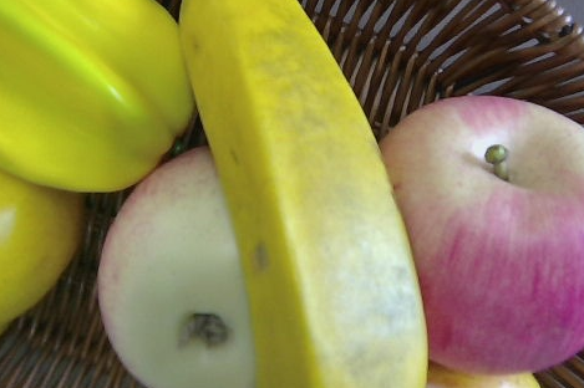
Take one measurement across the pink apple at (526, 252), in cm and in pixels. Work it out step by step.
Real span: about 7.7 cm
Opposite edges: (490, 96), (553, 363)
Apparent span = sqrt((553 - 490)^2 + (363 - 96)^2) = 274 px
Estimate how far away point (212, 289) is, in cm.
15.3
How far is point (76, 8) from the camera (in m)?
0.17
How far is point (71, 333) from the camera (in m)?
0.24
